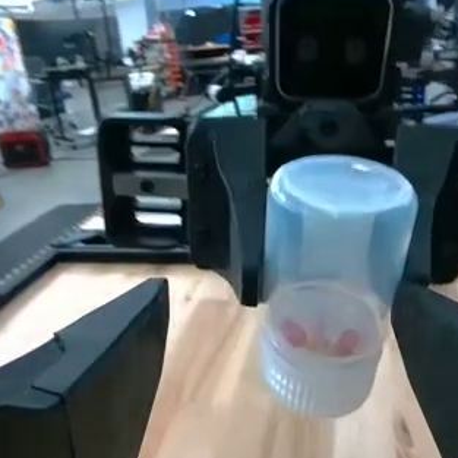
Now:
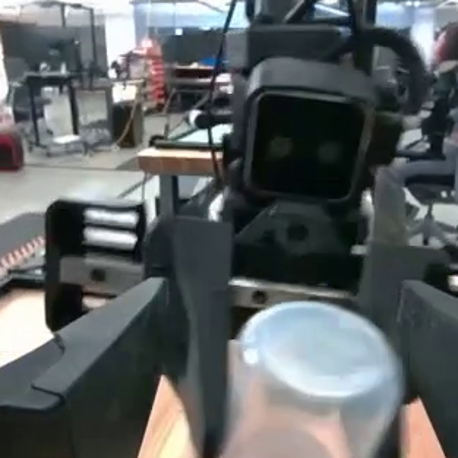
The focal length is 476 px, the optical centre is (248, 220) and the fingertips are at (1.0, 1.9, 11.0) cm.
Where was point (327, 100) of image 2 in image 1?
out of view
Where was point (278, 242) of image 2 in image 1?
[311, 138]
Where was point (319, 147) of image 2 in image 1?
[346, 43]
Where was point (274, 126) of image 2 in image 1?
[299, 28]
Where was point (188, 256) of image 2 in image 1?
[224, 151]
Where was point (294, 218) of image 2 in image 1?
[325, 114]
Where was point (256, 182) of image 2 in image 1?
[286, 83]
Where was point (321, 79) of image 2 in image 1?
out of view
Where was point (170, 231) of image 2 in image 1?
[207, 131]
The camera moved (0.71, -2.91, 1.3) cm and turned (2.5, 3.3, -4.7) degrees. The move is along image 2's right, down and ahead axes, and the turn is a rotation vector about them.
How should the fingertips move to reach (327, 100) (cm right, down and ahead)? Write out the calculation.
Match in image 1: out of view, so can't triangulate
Depth by eye ≈ 17.3 cm
Right of the camera = (x − centre x) × depth ÷ focal length = (327 − 248) × 17.3 ÷ 476 = 2.9 cm
Down from the camera = (y − centre y) × depth ÷ focal length = (100 − 220) × 17.3 ÷ 476 = -4.4 cm
Offset = (right, down, depth) − fingertips = (2.9, -4.4, 17.3) − (1.0, 1.9, 11.0) = (1.9, -6.3, 6.3) cm
Between the fingers? no
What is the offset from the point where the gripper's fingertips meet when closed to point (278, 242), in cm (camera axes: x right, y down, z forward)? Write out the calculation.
Match in image 1: (311, 138)
Lens distortion: small
With the camera's turn undone = (311, 138) rotated by (-2.5, -3.3, 4.7) degrees = (289, 164)
Shift in y = 164 − 242 = -78 px
Pixels from centre = 164 − 220 = -56 px
Depth = (focal length × move down − pixels from centre × move ahead) ÷ shift = (476 × (-2.91) − (-56) × 1.3) ÷ (-78) = (-1385.16 − (-72.8)) ÷ (-78) = -1312.36 ÷ (-78) = 16.8 cm
Right of the camera = (x − centre x) × depth ÷ focal length = (278 − 248) × 16.8 ÷ 476 = 1.1 cm
Down from the camera = (y − centre y) × depth ÷ focal length = (242 − 220) × 16.8 ÷ 476 = 0.8 cm
Offset = (right, down, depth) − fingertips = (1.1, 0.8, 16.8) − (1.0, 1.9, 11.0) = (0.1, -1.1, 5.8) cm
Between the fingers? no
